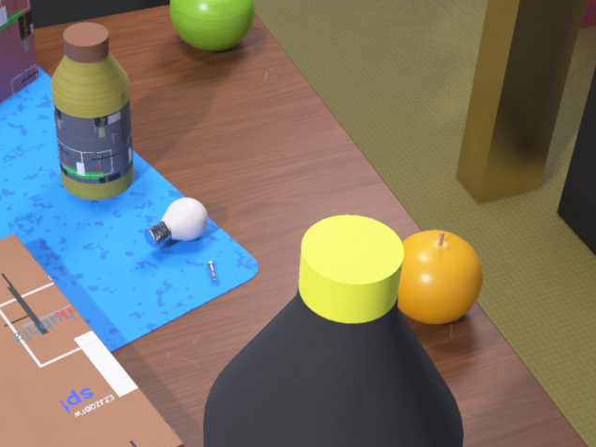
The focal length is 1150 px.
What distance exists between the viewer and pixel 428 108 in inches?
98.98

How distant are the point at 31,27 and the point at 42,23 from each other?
1.114 feet

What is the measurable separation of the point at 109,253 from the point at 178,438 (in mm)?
185

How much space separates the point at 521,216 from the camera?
88.65 inches

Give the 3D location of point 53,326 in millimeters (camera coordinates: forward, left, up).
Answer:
(698, 149, -63)

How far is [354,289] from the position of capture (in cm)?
32.7

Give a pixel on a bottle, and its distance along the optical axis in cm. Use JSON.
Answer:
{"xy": [92, 115], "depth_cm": 77.7}

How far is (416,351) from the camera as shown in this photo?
36.1 centimetres

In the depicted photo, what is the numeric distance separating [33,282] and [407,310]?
0.781 ft

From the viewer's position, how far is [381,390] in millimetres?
347

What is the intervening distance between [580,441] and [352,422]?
1.229ft

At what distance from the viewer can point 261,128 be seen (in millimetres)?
902

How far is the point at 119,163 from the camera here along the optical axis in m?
0.814

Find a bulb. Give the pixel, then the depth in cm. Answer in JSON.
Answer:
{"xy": [178, 222], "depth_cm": 77.7}

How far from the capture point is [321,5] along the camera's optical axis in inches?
111.10

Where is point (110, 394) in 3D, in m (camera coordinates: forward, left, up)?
(0.659, 0.108, -0.099)
